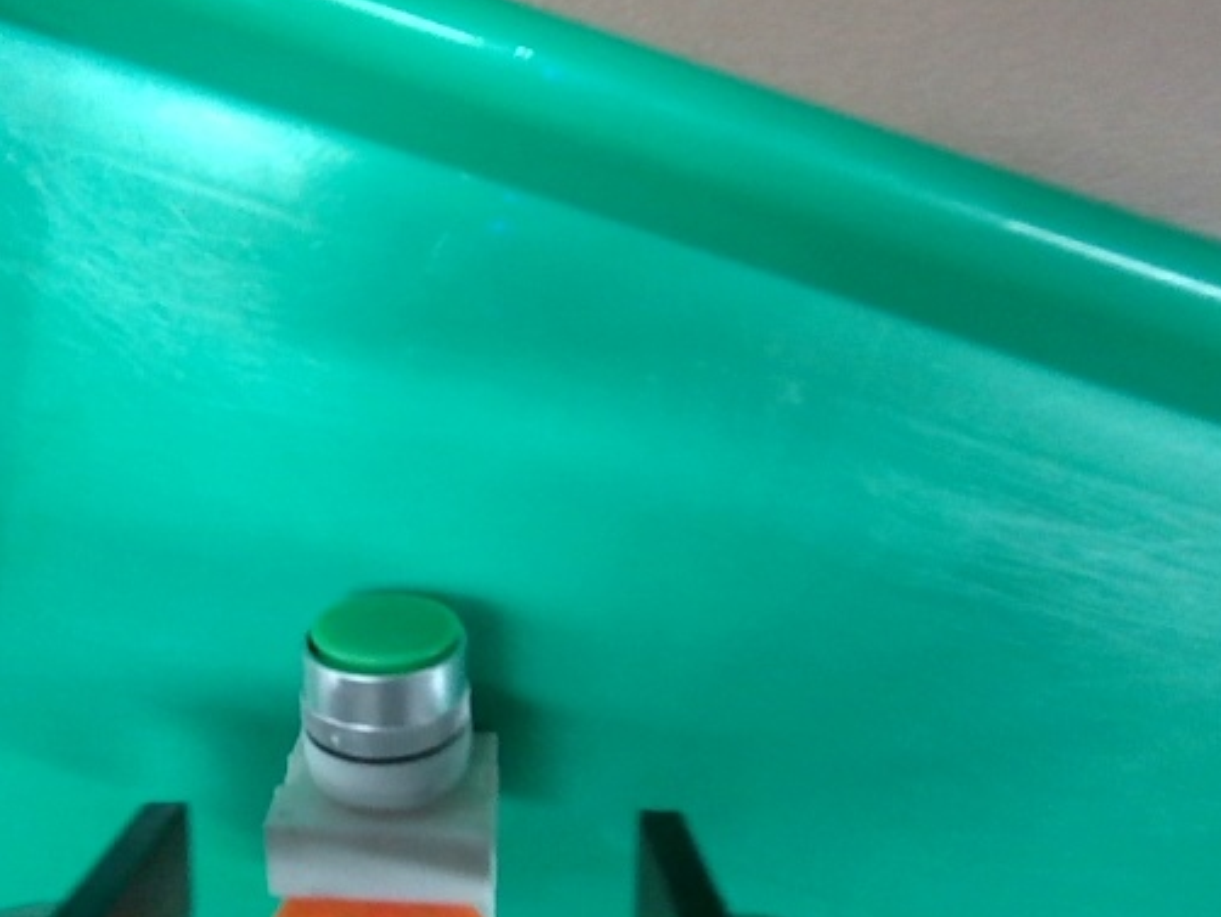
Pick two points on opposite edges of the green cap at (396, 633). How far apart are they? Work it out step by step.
Real span ≈ 2.5 cm
Endpoints: (310, 633), (463, 633)
Apparent span = 463 - 310 = 153 px
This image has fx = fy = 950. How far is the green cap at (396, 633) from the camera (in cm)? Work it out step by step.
Depth = focal length * real span / apparent span = 950 * 2.5 / 153 = 15.5 cm
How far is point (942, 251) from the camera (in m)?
0.12
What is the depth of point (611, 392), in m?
0.15
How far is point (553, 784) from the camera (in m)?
0.18
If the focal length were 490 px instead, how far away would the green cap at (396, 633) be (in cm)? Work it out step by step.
Depth = focal length * real span / apparent span = 490 * 2.5 / 153 = 8.0 cm
